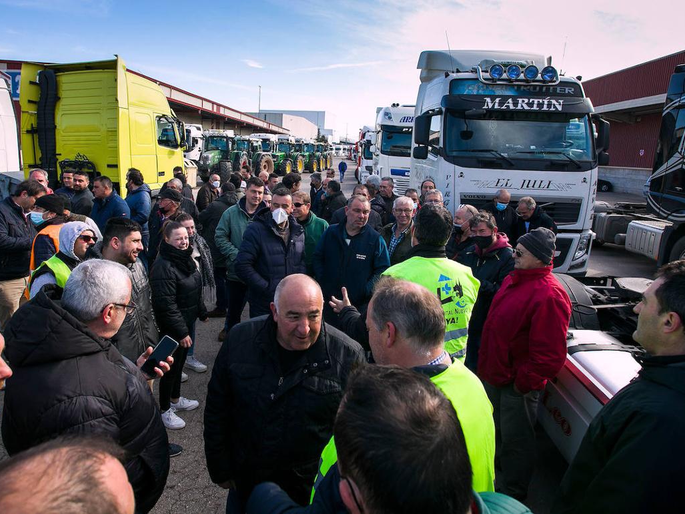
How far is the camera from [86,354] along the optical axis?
1.88 meters

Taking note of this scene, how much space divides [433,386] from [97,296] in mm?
1660

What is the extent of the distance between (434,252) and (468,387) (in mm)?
1516

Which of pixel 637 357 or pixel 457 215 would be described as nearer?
pixel 637 357

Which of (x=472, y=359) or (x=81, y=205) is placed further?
(x=81, y=205)

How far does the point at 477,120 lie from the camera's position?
290 inches

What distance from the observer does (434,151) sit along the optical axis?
7.80 meters

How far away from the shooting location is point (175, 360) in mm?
3939

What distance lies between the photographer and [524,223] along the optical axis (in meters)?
6.82

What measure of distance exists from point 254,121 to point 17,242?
4675cm

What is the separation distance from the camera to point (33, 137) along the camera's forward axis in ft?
30.8

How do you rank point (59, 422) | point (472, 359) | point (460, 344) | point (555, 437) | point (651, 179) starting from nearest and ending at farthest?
point (59, 422), point (460, 344), point (555, 437), point (472, 359), point (651, 179)

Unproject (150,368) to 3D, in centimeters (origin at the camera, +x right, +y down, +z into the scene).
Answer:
(-107, 62, 250)

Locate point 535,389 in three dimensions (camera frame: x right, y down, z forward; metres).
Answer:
(1.26, 0.87, 3.08)

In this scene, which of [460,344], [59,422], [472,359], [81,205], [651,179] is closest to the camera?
[59,422]

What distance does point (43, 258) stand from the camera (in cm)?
399

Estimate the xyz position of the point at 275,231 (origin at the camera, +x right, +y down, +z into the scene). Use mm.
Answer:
(-640, -239, 4344)

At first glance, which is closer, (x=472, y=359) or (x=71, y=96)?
(x=472, y=359)

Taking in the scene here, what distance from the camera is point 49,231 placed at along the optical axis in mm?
4064

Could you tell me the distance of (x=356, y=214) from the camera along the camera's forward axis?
14.0 feet

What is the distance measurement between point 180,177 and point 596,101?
3218cm

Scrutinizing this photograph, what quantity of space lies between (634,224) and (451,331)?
1040 centimetres

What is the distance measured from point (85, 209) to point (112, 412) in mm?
5488
